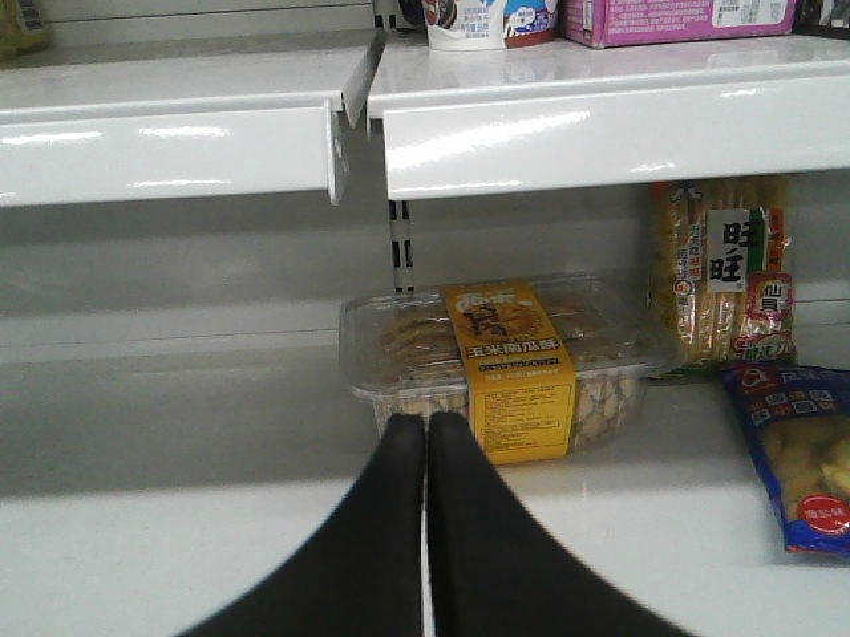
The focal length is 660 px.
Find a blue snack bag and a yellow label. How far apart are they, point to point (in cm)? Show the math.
Blue snack bag: at (792, 408), depth ≈ 47.5 cm
Yellow label: at (521, 372), depth ≈ 43.6 cm
Offset in the image plane ≈ 20.1 cm
Depth offset = 47.5 - 43.6 = 3.9 cm
Distance = √(offset in the image plane² + depth offset²) = √(20.1² + 3.9²) = 20.5 cm
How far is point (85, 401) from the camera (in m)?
0.602
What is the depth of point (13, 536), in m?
0.455
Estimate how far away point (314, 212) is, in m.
0.610
